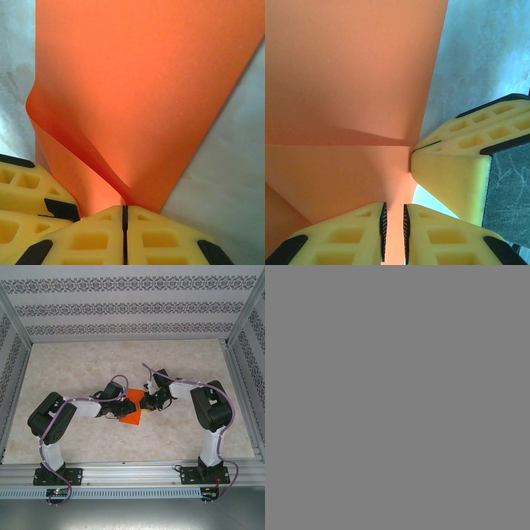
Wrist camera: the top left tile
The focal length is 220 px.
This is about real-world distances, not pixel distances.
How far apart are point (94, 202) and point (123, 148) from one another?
1.49 inches

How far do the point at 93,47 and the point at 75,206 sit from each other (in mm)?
75

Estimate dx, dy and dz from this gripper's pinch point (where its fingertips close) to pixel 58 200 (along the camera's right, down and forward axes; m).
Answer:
(-0.034, -0.003, 0.012)

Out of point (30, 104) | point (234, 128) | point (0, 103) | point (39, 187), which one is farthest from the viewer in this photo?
point (0, 103)

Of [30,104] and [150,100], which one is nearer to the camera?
[150,100]

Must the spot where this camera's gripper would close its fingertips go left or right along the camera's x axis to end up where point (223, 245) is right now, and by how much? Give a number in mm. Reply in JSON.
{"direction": "right", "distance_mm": 34}

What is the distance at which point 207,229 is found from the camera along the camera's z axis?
0.250ft

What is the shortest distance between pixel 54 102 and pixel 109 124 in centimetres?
4.2

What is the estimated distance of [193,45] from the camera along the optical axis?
60mm

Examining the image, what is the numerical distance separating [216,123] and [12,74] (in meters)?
0.13

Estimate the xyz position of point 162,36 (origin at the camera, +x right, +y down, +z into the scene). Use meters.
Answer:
(0.009, -0.029, 0.065)

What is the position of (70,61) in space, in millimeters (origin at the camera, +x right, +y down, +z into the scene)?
(-28, -32, 96)

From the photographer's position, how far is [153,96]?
2.89 inches

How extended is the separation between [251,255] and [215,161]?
32 millimetres

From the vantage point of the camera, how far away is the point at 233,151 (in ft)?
0.20

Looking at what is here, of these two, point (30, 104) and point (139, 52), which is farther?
point (30, 104)

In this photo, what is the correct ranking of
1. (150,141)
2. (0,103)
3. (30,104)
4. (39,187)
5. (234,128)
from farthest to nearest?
(0,103) → (30,104) → (39,187) → (150,141) → (234,128)

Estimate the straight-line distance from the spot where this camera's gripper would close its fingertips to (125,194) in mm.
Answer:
10

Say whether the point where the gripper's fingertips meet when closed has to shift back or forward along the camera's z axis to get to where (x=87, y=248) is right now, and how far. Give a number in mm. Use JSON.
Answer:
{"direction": "back", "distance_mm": 21}

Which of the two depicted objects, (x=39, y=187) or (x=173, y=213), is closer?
(x=173, y=213)

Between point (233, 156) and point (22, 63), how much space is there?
0.12m

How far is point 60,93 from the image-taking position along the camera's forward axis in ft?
0.36

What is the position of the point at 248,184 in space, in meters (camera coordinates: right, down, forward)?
(0.033, 0.015, 0.062)

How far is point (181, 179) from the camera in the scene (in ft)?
0.25

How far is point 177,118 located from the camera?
0.230ft

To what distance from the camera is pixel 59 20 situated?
3.63 inches

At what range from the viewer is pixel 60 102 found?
0.369ft
